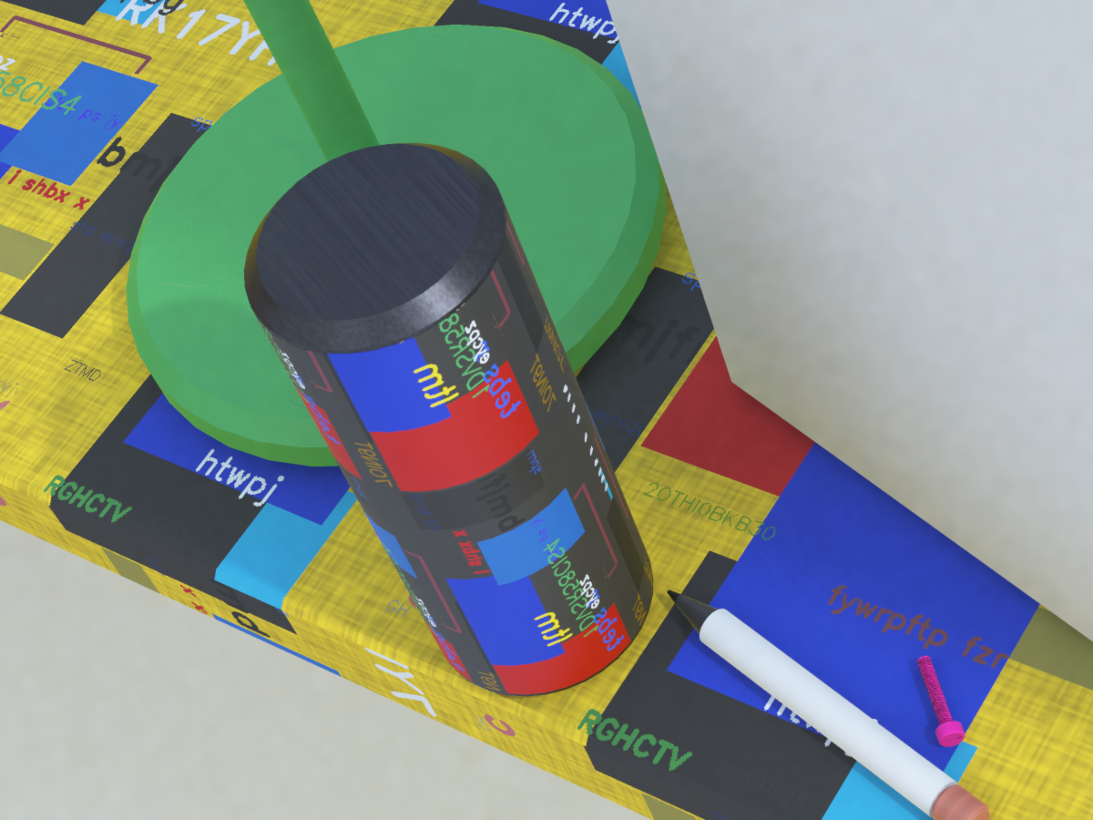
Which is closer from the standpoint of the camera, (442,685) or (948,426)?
(948,426)

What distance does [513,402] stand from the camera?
1.568 ft

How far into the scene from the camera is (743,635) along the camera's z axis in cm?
53.7

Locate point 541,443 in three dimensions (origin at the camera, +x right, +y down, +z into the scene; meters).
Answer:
(-0.001, 0.007, 0.491)

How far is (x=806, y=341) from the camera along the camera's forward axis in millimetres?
533

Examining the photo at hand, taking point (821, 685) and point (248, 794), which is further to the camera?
point (248, 794)

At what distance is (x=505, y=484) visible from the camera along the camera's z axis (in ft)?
1.609

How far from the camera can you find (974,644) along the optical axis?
0.530 metres

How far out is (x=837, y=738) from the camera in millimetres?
518

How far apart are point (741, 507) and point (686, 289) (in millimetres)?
72

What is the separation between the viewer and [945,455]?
1.687ft

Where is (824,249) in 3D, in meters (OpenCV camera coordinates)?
(0.056, -0.033, 0.491)

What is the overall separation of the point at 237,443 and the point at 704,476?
0.121m

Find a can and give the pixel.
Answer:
[453, 412]

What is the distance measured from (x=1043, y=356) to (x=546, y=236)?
196 mm

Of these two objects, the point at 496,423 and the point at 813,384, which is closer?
the point at 496,423

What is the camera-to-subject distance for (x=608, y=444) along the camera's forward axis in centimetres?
59.2

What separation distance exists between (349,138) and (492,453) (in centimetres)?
15.1
